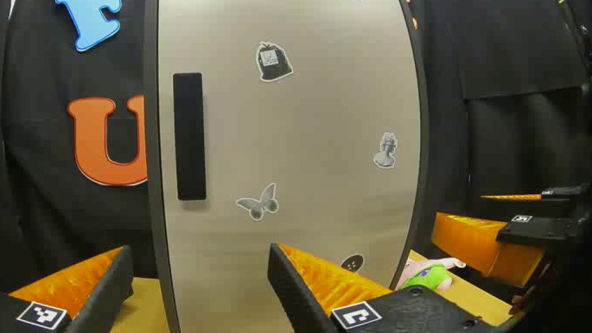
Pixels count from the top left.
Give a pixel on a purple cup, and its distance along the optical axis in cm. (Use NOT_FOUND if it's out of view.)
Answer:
NOT_FOUND
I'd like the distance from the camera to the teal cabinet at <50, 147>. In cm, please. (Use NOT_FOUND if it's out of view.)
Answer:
NOT_FOUND
